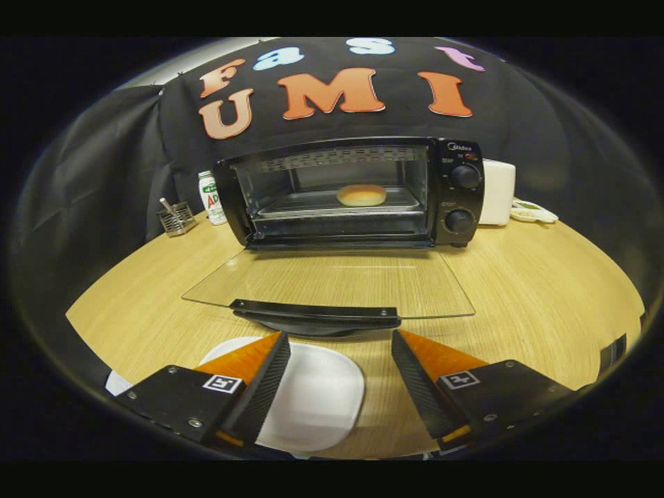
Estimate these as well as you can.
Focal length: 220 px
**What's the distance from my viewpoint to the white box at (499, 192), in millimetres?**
294mm

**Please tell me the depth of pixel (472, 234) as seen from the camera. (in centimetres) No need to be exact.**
26cm

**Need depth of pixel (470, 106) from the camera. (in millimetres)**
507mm

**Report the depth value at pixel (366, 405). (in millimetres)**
112mm

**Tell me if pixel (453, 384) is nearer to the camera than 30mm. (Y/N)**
N

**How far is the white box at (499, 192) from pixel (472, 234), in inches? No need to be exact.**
5in

